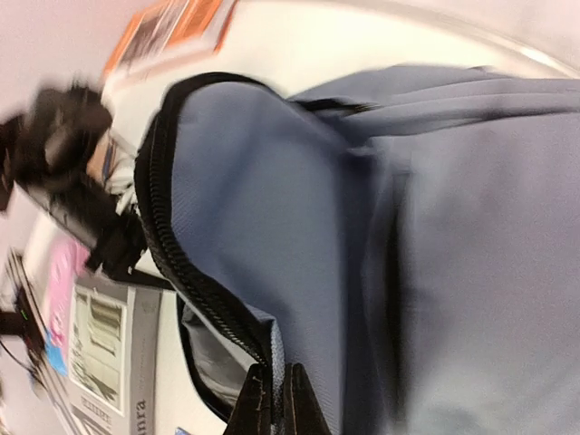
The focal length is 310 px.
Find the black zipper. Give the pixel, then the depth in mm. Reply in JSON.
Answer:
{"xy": [181, 263], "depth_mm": 97}

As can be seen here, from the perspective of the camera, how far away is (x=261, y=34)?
382 millimetres

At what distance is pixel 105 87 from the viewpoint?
54.8cm

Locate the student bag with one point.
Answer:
(300, 208)

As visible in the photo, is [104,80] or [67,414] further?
[104,80]

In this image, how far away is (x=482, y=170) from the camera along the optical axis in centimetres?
21.2

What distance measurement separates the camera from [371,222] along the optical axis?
247 mm

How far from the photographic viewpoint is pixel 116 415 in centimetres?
29.2

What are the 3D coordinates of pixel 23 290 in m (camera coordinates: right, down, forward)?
(-0.581, 0.161, 0.517)

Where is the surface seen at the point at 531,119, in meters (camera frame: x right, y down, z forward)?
(0.207, -0.083, 0.194)

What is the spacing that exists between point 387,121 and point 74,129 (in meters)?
0.249

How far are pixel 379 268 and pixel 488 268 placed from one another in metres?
0.088

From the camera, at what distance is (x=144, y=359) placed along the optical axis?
1.039 feet

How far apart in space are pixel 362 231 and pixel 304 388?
0.180 meters

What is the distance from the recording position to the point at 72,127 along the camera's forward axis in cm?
18.6

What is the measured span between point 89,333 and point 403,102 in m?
0.446

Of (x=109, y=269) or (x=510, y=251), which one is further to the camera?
(x=109, y=269)

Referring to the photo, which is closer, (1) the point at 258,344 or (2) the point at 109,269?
(1) the point at 258,344

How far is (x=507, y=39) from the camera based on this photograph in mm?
246
